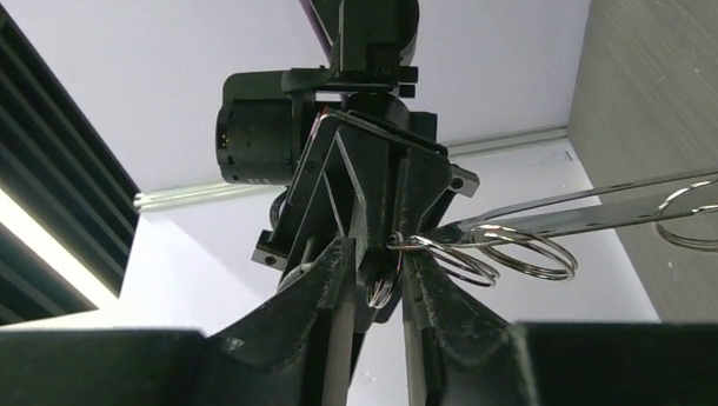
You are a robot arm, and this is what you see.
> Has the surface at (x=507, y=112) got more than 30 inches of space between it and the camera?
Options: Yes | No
Yes
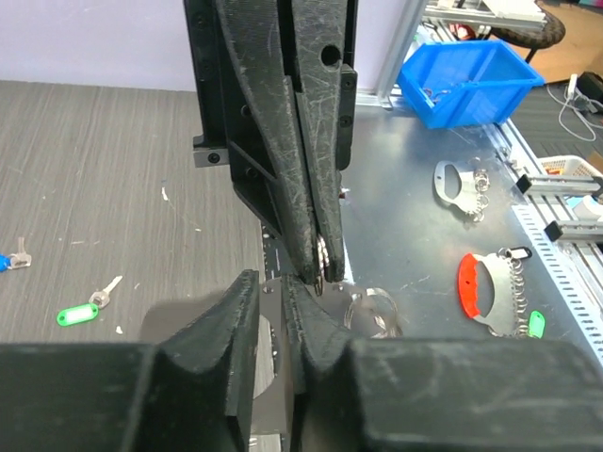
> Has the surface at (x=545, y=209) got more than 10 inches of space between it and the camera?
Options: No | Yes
Yes
